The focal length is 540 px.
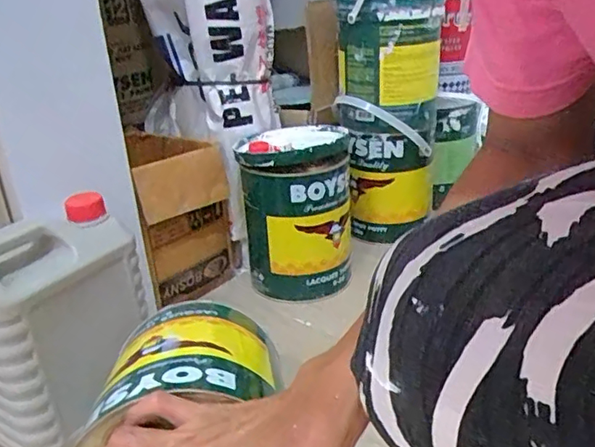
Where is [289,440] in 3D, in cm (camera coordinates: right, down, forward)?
(-0.4, 11.4, 28.9)

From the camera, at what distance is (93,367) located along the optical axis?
57.2cm

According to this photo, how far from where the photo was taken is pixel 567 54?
1.022 feet

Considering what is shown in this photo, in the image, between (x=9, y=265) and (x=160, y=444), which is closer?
(x=160, y=444)

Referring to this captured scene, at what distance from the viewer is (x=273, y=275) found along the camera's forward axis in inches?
32.37

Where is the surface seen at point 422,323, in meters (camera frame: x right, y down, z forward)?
(0.046, 0.036, 0.200)

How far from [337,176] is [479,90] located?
15.89 inches

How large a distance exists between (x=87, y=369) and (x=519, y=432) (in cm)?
48.9

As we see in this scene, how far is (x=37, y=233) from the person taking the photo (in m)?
0.544

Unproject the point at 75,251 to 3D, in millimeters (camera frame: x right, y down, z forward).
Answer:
(-223, 28, 546)

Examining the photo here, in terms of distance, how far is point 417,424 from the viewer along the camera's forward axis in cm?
20.7

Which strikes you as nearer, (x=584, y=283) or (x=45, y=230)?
(x=584, y=283)

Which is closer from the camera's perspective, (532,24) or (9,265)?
(532,24)

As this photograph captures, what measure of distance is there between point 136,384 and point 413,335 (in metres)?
0.238

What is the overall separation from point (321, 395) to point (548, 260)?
0.492 ft

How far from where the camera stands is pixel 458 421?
191 millimetres

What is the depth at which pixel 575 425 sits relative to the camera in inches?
7.05

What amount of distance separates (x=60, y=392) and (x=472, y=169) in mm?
444

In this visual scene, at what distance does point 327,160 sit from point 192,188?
0.690ft

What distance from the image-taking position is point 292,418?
0.296m

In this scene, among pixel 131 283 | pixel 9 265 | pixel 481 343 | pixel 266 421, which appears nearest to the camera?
pixel 481 343

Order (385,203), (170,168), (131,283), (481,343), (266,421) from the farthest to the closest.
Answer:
(385,203)
(170,168)
(131,283)
(266,421)
(481,343)

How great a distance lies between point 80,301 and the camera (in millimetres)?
544
